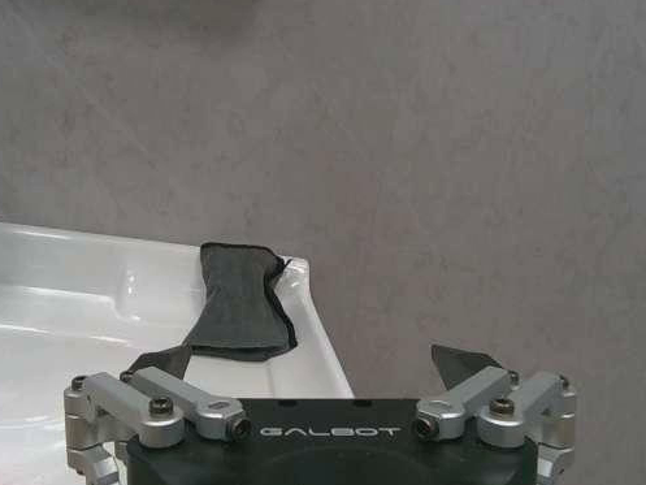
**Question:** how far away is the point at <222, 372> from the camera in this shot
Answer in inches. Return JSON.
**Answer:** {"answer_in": 18.6}

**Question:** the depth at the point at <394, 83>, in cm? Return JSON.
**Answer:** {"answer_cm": 60.2}

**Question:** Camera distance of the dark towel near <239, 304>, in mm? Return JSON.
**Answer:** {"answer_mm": 503}

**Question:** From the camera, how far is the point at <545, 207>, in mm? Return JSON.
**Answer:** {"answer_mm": 680}

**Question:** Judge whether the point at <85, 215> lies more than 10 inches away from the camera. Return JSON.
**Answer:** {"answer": true}

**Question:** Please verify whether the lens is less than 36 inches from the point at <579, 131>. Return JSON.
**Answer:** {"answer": true}

